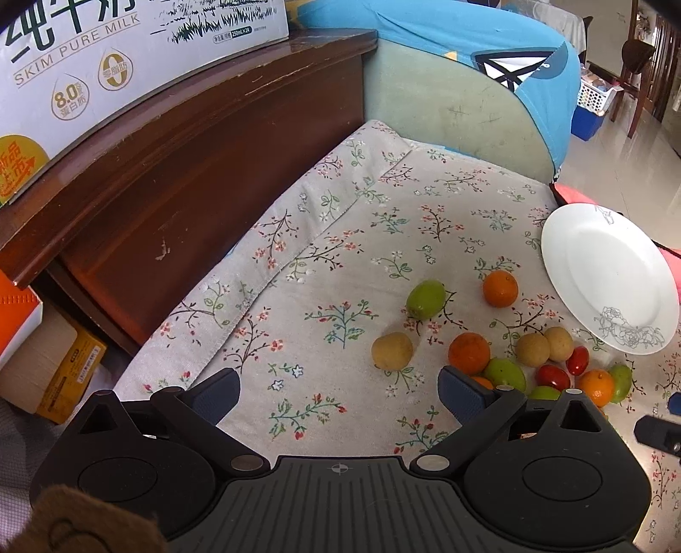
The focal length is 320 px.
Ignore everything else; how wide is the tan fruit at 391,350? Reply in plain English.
Looks like 2.9 cm.
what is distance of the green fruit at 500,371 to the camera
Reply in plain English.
19.7 cm or so.
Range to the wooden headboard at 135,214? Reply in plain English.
The depth is 17.8 cm.
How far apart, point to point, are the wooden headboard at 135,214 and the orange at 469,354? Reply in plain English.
approx 24.9 cm
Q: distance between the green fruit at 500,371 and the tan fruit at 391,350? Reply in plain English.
Looks like 8.0 cm.
